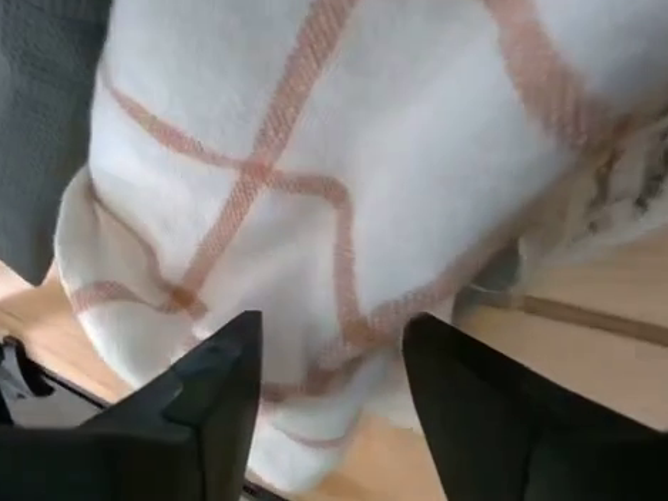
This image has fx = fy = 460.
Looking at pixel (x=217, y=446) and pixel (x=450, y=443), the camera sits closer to pixel (x=217, y=446).
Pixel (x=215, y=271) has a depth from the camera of 117 mm.
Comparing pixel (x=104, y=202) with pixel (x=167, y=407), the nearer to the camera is pixel (x=167, y=407).
